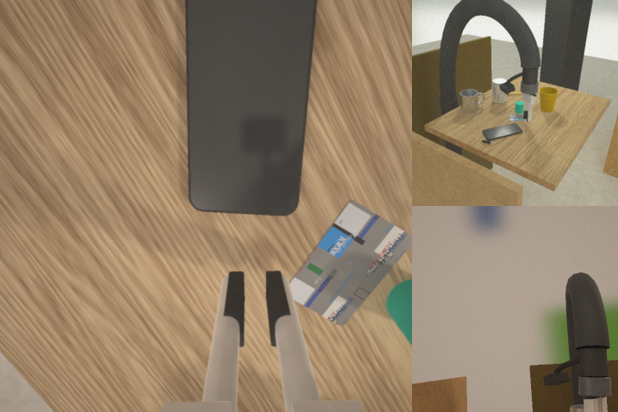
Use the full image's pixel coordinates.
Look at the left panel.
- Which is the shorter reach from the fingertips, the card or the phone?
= card
